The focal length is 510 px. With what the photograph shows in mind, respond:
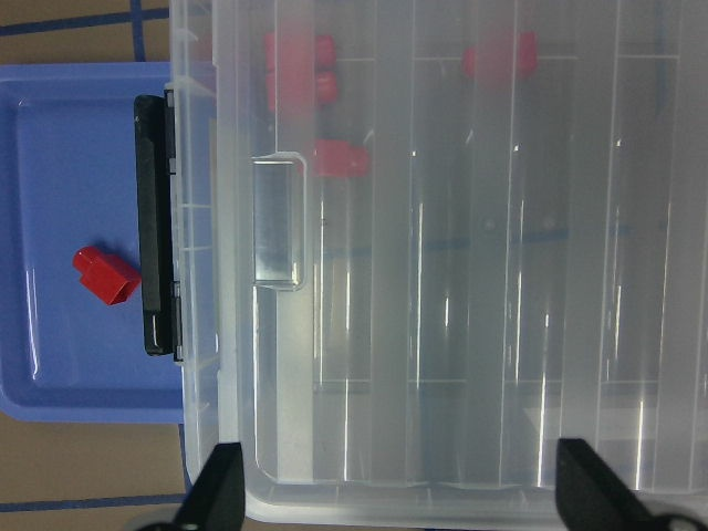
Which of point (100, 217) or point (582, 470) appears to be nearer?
point (582, 470)

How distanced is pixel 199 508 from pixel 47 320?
1.563 feet

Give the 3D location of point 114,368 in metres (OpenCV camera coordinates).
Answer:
(-0.240, 0.100, 0.507)

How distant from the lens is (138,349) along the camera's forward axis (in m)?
0.505

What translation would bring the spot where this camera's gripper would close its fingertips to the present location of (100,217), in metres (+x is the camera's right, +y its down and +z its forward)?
(-0.260, -0.106, 0.335)

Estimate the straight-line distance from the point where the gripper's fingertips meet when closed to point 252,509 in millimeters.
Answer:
160

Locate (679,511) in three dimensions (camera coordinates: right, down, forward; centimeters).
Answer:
(16.2, 12.2, 25.6)

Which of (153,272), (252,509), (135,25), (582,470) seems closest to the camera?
(582,470)

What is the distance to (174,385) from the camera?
0.505m

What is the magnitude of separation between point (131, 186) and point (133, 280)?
9.1 cm

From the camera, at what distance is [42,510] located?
523 millimetres

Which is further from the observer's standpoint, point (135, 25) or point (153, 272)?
point (135, 25)

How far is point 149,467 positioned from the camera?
514 millimetres

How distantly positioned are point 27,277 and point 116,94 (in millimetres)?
199

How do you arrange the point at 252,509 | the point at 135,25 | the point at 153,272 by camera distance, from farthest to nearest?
the point at 135,25, the point at 153,272, the point at 252,509

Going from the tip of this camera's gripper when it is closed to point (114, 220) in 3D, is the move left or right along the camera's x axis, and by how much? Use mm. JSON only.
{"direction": "left", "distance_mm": 246}

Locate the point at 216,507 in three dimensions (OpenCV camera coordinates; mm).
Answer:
(-33, 56, 119)

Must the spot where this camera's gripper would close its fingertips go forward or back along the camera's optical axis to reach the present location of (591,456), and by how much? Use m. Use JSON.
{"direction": "back", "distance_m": 0.030}

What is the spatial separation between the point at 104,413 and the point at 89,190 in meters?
0.214

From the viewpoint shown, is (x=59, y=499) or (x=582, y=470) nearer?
(x=582, y=470)

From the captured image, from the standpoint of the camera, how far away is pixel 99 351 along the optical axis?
0.506m

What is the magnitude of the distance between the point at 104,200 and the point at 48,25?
171 millimetres

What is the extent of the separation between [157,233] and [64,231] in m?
0.219

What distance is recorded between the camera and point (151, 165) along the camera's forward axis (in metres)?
0.334

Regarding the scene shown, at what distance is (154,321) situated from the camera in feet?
1.132

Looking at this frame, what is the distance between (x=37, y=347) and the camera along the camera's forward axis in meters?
0.508

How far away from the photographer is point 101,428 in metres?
0.512
